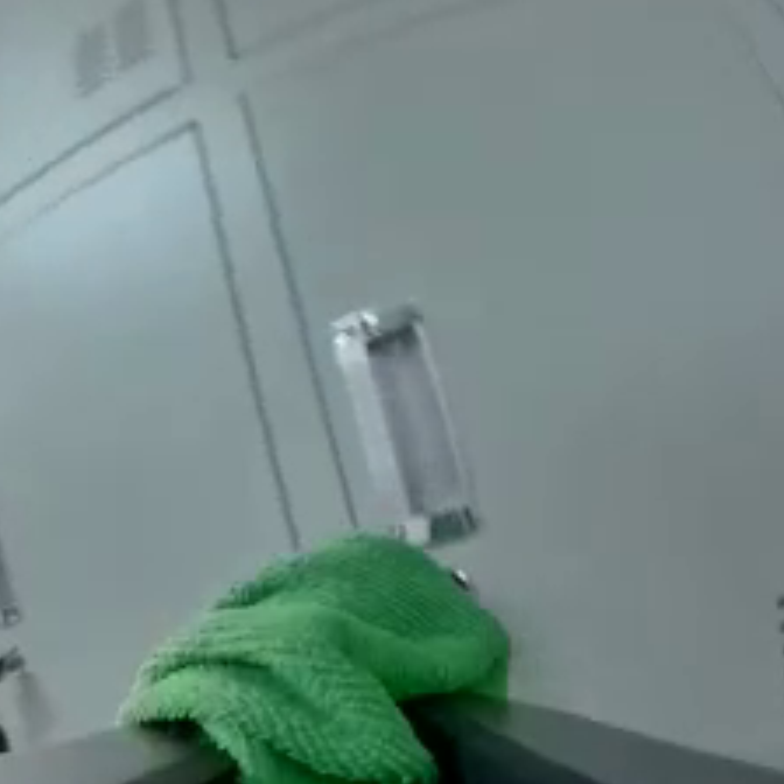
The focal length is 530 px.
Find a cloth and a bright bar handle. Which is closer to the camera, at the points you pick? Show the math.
Cloth: pixel (320, 722), depth ≈ 7.9 cm
Bright bar handle: pixel (400, 421), depth ≈ 23.9 cm
Compare the depths: 7.9 < 23.9
Closer: cloth
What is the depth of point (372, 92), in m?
0.245
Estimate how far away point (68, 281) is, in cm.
29.2
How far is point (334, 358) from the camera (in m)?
0.248
